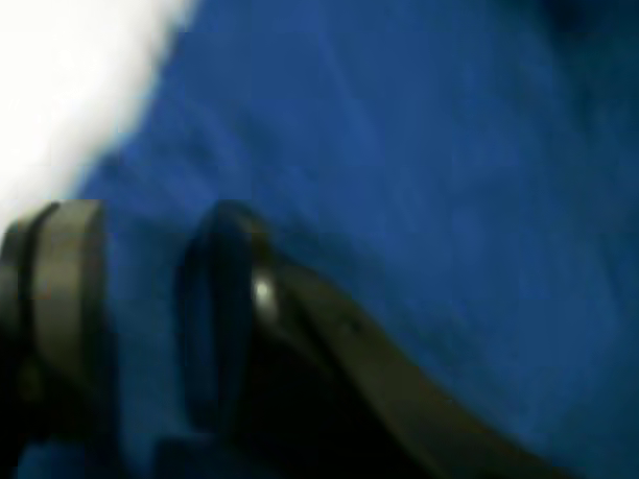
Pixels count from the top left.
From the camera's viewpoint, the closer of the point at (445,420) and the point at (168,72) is the point at (445,420).
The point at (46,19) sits 134 mm from the camera.
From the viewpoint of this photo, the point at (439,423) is 68 mm away.
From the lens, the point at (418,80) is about 158 mm away.
